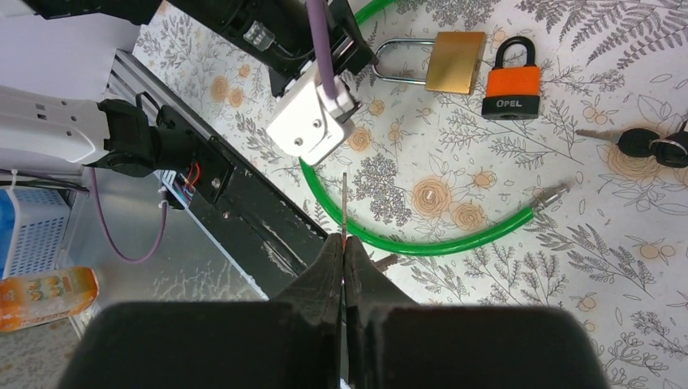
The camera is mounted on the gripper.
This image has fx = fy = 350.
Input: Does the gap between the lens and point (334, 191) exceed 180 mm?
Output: Yes.
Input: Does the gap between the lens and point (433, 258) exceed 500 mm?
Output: No.
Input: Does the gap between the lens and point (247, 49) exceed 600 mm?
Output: No.
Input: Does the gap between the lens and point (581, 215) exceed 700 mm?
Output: No.
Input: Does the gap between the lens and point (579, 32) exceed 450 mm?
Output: No.
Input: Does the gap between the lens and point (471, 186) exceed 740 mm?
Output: No.
